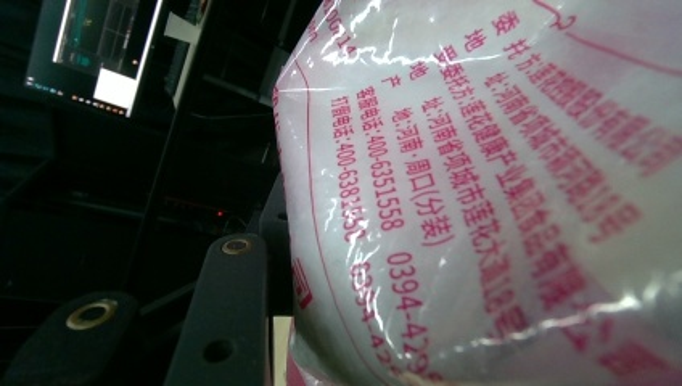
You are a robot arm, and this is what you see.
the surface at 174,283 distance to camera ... 60.2 inches.
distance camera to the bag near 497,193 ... 2.5 inches.
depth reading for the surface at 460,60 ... 3.2 inches.
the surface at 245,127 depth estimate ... 68.9 inches.
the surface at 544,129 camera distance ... 2.6 inches.
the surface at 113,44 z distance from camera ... 54.4 inches.
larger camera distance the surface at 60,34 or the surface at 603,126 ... The surface at 60,34.
